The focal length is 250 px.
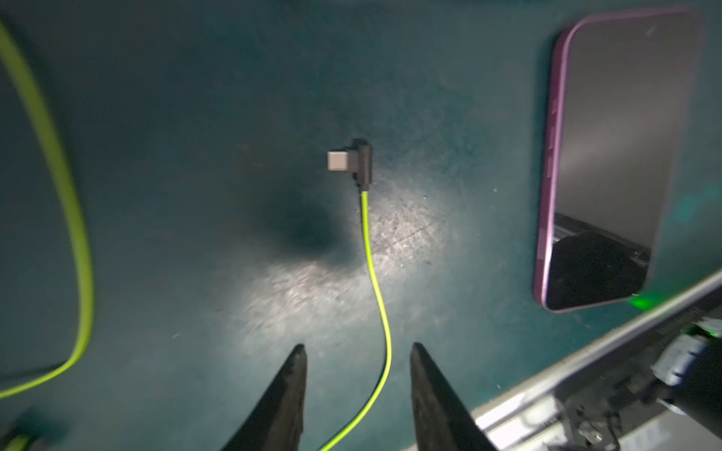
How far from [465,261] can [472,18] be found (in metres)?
0.112

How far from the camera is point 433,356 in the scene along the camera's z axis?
0.158 metres

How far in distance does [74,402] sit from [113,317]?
0.172 feet

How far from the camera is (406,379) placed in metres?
0.159

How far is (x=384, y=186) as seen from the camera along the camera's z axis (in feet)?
0.415

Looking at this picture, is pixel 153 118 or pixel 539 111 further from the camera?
pixel 539 111

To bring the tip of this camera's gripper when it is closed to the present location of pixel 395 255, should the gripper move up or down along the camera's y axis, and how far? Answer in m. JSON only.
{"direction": "up", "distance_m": 0.031}

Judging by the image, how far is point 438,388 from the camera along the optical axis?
74 millimetres

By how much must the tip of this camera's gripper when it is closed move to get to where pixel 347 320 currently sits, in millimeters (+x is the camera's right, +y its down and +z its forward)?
(-6, 4, 47)

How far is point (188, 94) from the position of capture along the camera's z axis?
0.105 m

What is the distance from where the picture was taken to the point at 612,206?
14.8cm

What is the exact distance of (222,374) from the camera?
0.139 m

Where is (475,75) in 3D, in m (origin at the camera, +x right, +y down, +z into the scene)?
(0.056, -0.063, 0.120)

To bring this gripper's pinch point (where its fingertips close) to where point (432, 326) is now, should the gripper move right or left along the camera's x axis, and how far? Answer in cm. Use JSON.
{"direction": "right", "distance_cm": 4.5}

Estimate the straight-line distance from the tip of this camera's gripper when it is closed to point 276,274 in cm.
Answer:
5.9

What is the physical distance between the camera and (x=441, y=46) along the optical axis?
11.5 centimetres

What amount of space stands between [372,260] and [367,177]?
4.2cm

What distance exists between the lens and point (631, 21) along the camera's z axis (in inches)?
4.92

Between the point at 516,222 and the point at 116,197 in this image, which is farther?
the point at 516,222

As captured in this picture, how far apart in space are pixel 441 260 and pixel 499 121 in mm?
74

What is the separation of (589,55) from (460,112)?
0.071 meters

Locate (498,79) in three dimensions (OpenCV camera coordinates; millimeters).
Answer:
(69, -63, 122)

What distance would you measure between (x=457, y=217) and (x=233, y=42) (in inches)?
5.07

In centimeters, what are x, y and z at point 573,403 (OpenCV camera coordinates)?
(15.3, 12.3, 17.8)
